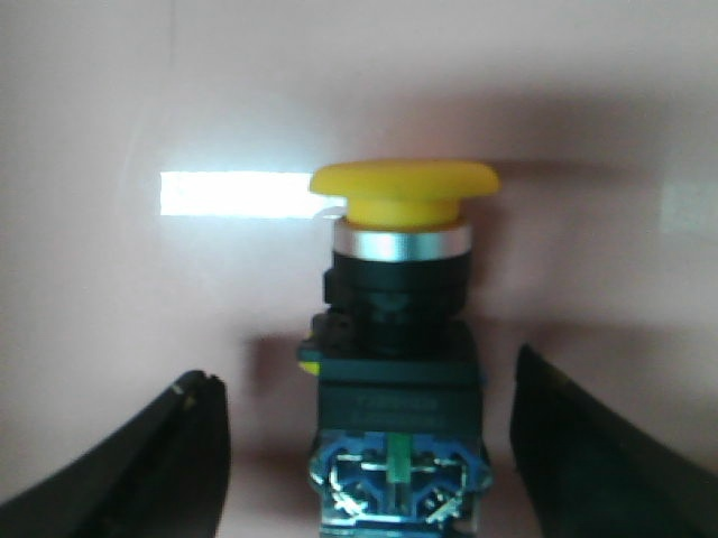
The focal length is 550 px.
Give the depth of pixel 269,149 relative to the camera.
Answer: About 13.9 cm
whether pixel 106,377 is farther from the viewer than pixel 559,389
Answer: Yes
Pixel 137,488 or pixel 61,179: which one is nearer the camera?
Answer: Pixel 137,488
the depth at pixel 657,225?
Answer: About 13.5 cm
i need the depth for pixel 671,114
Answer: About 13.1 cm
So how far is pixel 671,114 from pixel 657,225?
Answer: About 2.6 cm
